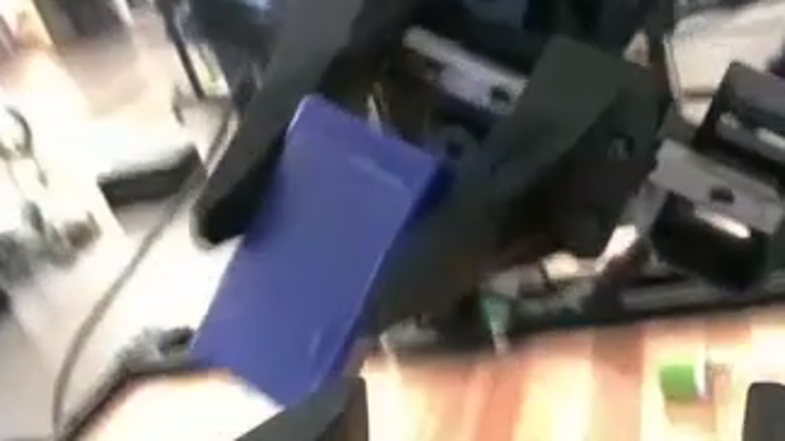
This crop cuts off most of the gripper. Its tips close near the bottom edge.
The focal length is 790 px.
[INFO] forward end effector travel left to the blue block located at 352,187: 2.3 inches
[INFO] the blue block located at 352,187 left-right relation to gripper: left
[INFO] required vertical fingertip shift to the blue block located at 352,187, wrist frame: 0.9 inches up
